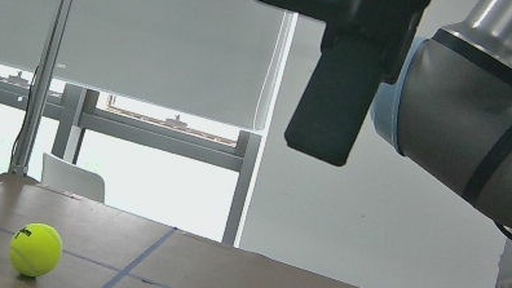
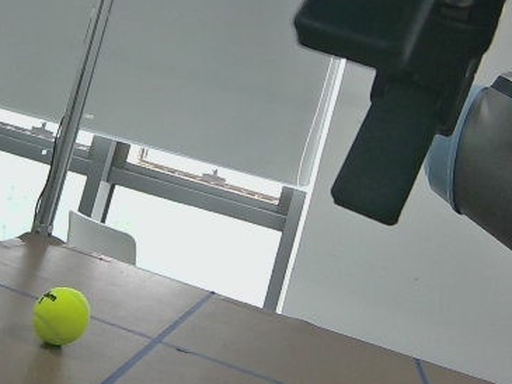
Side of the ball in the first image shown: left.
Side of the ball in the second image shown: left.
